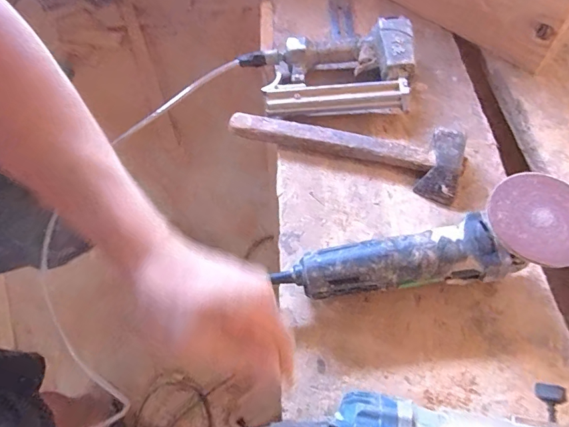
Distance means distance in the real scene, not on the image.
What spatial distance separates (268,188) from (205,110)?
39.0 centimetres

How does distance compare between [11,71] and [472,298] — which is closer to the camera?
[11,71]

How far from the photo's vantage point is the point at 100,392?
1.062 meters

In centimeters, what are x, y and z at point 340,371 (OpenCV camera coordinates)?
(5.9, 16.1, 44.1)

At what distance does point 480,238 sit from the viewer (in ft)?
1.390

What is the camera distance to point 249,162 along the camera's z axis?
1520mm

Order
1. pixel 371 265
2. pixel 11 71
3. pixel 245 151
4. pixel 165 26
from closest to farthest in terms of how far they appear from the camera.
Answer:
pixel 11 71 < pixel 371 265 < pixel 245 151 < pixel 165 26

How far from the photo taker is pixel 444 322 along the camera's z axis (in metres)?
0.455

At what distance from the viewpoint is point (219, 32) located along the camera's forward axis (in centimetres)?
195.3

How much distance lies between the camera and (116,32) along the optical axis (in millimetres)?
1809

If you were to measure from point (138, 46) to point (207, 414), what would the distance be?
1.523 metres

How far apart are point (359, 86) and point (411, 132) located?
0.103m

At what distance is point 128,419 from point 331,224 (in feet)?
2.730

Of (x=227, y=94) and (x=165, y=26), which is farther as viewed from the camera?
(x=165, y=26)

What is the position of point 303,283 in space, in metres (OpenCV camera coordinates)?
(0.021, 0.072, 0.446)

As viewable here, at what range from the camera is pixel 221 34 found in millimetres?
1957

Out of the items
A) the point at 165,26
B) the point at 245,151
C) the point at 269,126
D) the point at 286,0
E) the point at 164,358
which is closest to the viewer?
the point at 269,126

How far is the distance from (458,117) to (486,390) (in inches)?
14.58

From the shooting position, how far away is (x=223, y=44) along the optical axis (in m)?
1.962

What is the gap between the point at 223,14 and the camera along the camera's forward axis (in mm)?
1909

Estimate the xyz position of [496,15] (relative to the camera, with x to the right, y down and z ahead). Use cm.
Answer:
(33.6, -31.4, 61.3)

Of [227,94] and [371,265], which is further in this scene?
[227,94]

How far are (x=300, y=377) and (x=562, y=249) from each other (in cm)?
28.4
